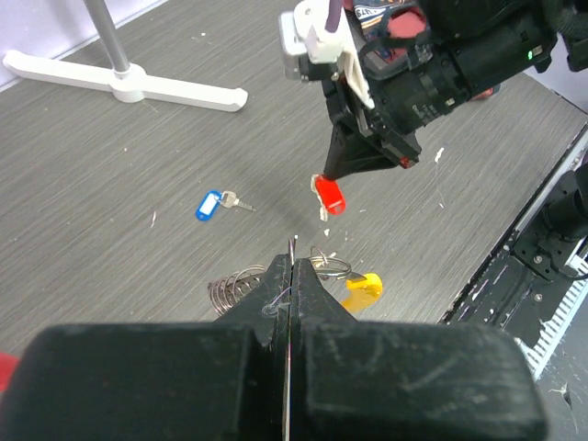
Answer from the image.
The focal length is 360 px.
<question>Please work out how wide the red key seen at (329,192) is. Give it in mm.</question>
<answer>24 millimeters</answer>
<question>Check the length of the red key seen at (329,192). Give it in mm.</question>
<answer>Roughly 46 millimeters at its longest.</answer>
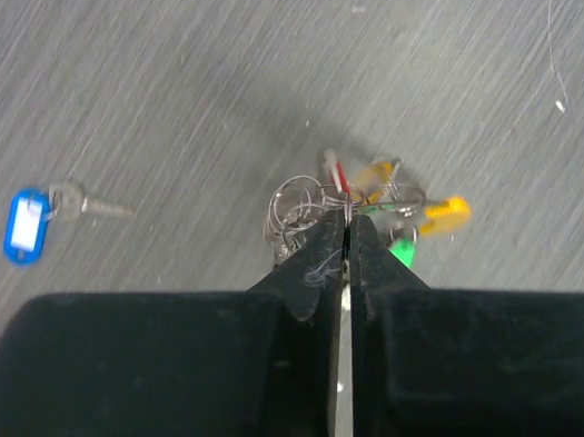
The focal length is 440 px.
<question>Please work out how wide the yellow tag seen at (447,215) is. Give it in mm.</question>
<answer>18 millimeters</answer>
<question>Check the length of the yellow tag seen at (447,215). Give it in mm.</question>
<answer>Roughly 35 millimeters at its longest.</answer>
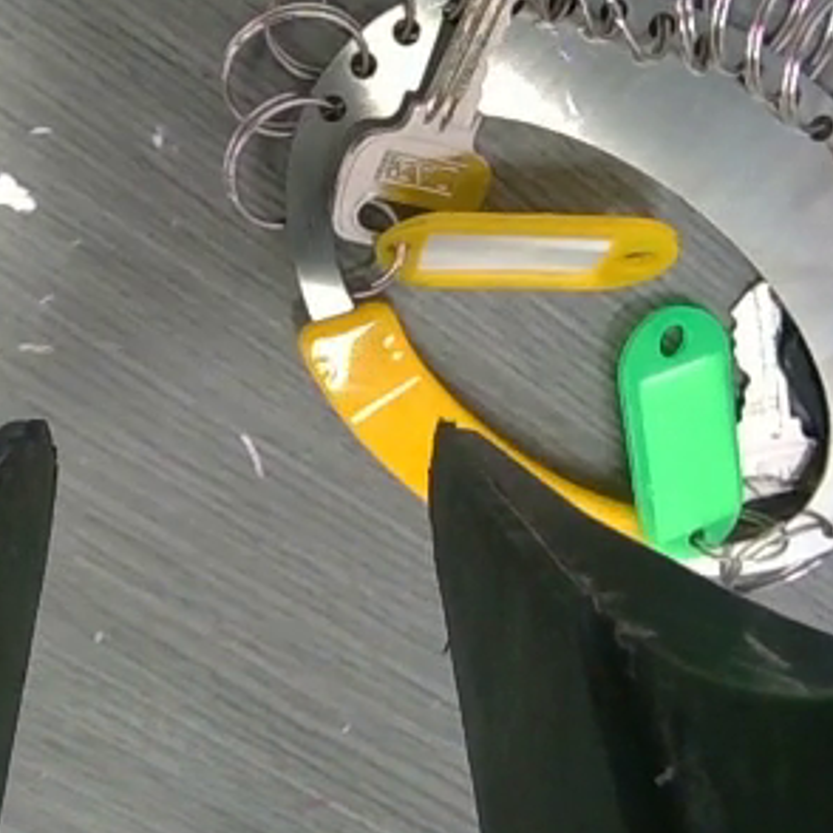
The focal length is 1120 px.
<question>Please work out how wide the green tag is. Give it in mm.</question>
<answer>19 millimeters</answer>
